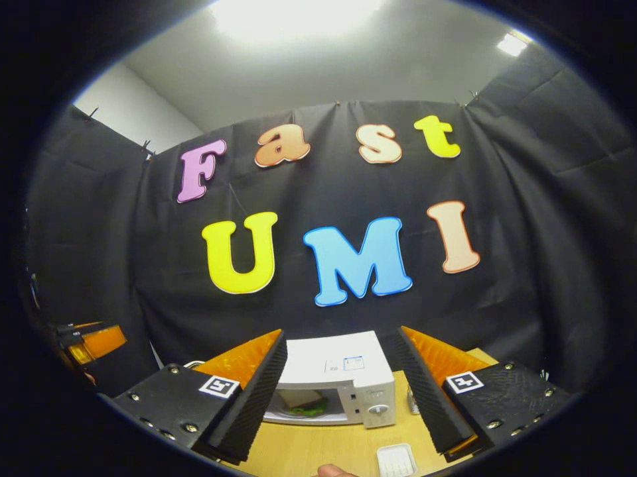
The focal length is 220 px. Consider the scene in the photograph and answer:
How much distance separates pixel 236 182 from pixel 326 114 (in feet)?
1.744

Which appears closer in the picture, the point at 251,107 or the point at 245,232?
the point at 245,232

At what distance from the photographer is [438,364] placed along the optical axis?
79mm

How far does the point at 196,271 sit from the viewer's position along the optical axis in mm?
719

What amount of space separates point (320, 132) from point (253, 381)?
945 millimetres

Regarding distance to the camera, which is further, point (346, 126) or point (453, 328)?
point (346, 126)

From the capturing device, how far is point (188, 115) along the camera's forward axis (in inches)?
59.27

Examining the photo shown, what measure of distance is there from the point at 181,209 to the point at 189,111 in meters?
1.640

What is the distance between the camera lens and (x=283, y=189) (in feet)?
2.466

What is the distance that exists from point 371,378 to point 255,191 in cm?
76.2

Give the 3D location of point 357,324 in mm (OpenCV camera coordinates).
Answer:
(132, 344, 686)

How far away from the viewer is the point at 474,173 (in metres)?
0.718

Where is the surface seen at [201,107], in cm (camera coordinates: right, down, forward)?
(-119.6, -145.5, 146.5)

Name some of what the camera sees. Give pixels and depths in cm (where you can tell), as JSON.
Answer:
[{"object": "microwave", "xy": [344, 377], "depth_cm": 34.1}, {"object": "sandwich", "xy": [304, 401]}, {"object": "table", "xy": [323, 450]}, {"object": "small tray", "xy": [396, 460]}]

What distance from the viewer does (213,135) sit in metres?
0.853

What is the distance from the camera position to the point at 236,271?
72.1 cm

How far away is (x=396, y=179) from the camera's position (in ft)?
2.510
